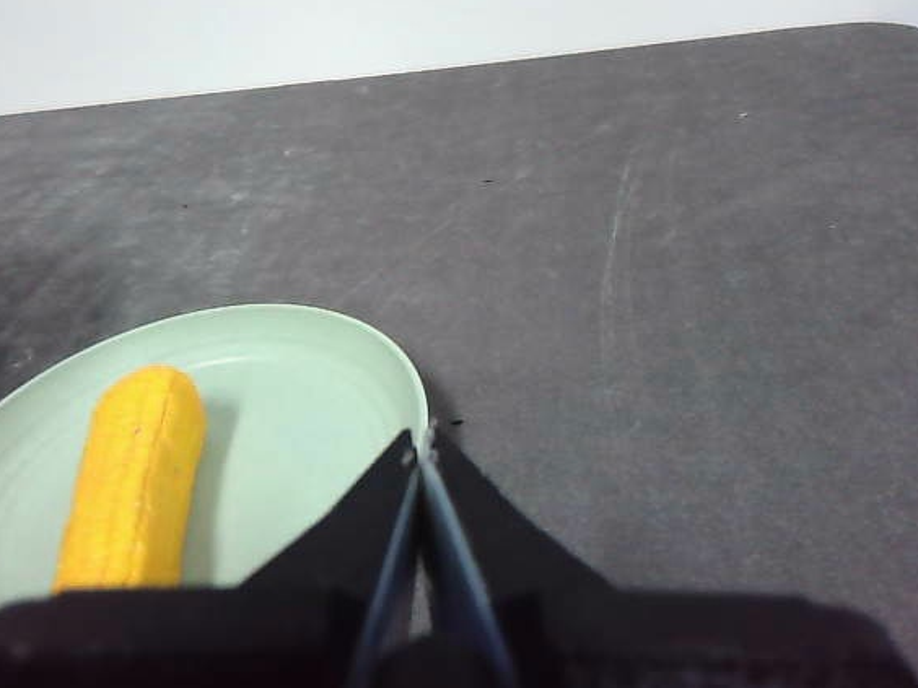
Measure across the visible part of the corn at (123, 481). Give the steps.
Real size ≈ 4.0 cm
Opposite edges: (79, 473), (191, 493)
Size in pixels = √((191 - 79)² + (493 - 473)²) = 114 px
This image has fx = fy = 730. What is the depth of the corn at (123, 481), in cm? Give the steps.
Depth = focal length · real size / size in pixels = 730 · 4.0 / 114 = 25.6 cm
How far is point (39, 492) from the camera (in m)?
0.307
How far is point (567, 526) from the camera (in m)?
0.262
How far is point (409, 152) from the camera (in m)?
0.581
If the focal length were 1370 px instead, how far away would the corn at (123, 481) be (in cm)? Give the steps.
Depth = focal length · real size / size in pixels = 1370 · 4.0 / 114 = 48.1 cm
